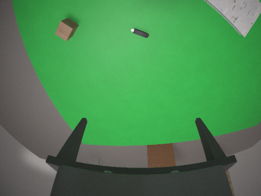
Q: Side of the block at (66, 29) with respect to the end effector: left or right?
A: I'm going with left.
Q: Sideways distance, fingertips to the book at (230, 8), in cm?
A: Best guess: 23.1 cm to the right.
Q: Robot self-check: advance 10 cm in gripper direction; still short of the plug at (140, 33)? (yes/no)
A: Yes.
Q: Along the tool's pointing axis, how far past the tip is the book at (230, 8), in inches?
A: About 9.4 in, forward only.
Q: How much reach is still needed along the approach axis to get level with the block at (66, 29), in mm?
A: It's 220 mm.
